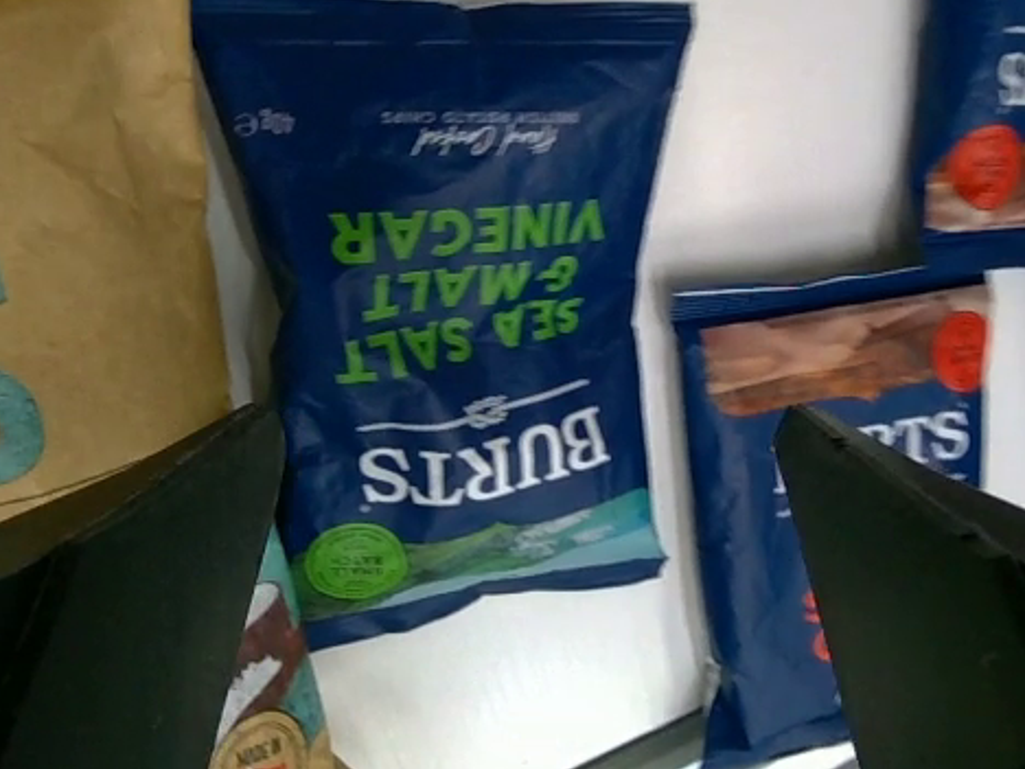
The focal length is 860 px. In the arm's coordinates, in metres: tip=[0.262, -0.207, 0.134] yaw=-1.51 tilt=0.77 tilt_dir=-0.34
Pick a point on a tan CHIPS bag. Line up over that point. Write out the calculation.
Tan CHIPS bag: pixel (33, 325)
Where the gripper would land: (421, 337)
Error right in the image ≈ -0.087 m
Error up in the image ≈ 0.011 m
Image right, in the arm's axes = (cos(yaw), sin(yaw)) = (cos(-1.51), sin(-1.51)) = (0.061, -0.998)
Image up, in the arm's axes = (-sin(yaw), cos(yaw)) = (0.998, 0.061)
Move = error right × image right + error up × image up = -0.087 × (0.061, -0.998) + 0.011 × (0.998, 0.061) = (0.006, 0.087) m
Goal = tip + move = (0.262, -0.207) + (0.006, 0.087) = (0.268, -0.120) m
Distance to move = √(0.006² + 0.087²) = 0.087 m
Already lined up (within 0.02 m)? 0.087 ≥ 0.02, so no
